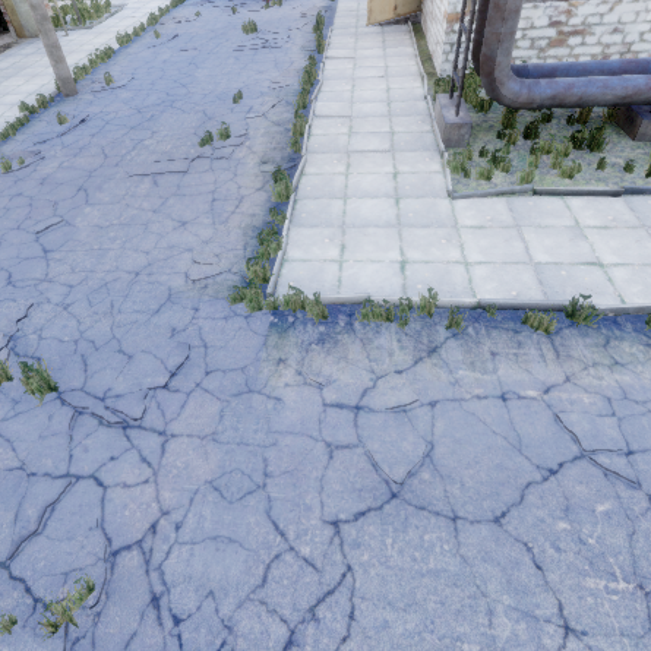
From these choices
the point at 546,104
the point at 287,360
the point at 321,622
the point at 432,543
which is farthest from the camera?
the point at 546,104

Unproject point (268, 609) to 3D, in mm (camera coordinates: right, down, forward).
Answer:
(-540, 2551, 4437)

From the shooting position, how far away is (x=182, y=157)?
1074 cm

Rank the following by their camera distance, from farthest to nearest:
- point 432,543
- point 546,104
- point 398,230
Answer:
point 546,104, point 398,230, point 432,543

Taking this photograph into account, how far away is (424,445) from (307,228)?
181 inches

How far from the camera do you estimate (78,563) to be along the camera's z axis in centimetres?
463

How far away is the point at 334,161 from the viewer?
10317 millimetres

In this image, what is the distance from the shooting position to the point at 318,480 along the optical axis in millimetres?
5257

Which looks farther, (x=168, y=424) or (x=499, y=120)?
(x=499, y=120)

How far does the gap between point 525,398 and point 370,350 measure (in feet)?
6.37

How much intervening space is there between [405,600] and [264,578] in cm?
130

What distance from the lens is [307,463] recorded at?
5395 millimetres

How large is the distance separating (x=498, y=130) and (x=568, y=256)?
4297mm

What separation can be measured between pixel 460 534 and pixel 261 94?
1289cm

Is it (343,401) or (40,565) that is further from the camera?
(343,401)

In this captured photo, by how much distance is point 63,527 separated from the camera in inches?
193

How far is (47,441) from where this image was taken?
5.57 metres

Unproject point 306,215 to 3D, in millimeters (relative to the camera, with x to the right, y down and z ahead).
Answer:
(-389, -2129, 8847)

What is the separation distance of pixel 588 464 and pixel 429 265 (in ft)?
11.7

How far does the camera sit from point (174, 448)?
18.1 feet

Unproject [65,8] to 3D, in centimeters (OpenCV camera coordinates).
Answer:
(-1457, -1776, 2365)

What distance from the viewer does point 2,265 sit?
808cm

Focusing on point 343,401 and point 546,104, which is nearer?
point 343,401
